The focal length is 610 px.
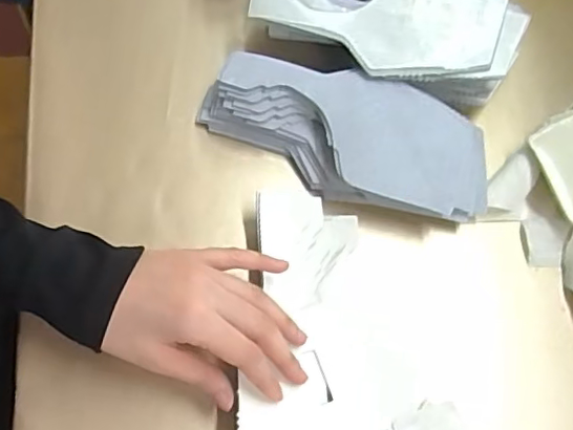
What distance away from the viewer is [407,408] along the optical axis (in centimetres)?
39.3

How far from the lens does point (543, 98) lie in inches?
22.16

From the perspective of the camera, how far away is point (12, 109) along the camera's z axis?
122.5cm

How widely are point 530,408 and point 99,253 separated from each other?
1.003ft

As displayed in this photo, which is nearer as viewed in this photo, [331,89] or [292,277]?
[292,277]

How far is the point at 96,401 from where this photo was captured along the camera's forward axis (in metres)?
0.37

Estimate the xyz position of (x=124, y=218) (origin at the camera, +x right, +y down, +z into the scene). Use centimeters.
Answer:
(-11.7, 0.3, 43.2)

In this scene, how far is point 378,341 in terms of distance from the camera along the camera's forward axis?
411 millimetres

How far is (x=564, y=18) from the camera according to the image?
1.943 feet

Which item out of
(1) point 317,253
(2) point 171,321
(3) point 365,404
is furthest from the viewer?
(1) point 317,253

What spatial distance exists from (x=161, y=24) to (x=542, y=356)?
38.9cm

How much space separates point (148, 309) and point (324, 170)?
0.579 feet

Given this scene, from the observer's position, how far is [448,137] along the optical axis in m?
0.45

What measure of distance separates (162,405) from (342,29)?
29.6 centimetres

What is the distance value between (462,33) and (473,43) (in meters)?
0.01

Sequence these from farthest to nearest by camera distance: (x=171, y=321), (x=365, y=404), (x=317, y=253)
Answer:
(x=317, y=253)
(x=365, y=404)
(x=171, y=321)

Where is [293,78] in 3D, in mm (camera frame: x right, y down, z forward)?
(4, -98, 453)

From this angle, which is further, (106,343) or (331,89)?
(331,89)

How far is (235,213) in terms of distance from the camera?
44.2cm

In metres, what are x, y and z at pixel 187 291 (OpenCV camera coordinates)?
(-0.056, 0.043, 0.334)

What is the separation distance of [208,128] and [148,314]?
179mm

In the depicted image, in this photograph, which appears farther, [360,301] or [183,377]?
[360,301]

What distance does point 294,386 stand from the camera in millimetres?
376
